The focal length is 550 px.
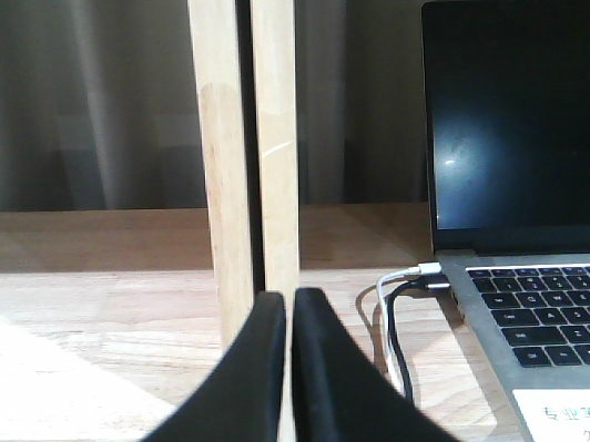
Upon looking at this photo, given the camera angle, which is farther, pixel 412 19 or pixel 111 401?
pixel 412 19

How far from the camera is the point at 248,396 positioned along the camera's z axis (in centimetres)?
7.9

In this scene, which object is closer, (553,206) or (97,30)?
(553,206)

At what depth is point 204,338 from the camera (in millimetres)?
395

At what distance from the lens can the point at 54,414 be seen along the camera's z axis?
34.0 centimetres

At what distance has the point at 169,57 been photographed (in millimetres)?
614

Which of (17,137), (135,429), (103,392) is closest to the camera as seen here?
(135,429)

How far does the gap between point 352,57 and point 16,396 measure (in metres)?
0.443

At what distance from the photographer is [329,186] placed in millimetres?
647

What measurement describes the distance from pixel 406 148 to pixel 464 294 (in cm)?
26.0

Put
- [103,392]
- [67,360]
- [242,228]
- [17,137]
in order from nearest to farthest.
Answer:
[242,228] → [103,392] → [67,360] → [17,137]

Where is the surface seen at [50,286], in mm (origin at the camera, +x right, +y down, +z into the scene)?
(-205, 55, 467)

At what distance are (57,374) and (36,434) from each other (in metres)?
0.048

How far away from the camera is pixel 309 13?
22.24 inches

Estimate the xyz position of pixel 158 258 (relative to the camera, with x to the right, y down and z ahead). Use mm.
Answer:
(-125, 34, 504)

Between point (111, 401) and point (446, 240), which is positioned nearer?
point (111, 401)

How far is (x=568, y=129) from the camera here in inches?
18.49

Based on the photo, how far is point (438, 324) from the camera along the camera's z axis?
405 millimetres

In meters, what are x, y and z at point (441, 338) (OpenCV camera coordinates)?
(0.102, 0.082, 0.391)

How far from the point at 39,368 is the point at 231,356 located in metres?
0.338

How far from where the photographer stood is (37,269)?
0.493m

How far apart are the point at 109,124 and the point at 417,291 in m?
0.407

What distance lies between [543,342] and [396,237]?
182mm
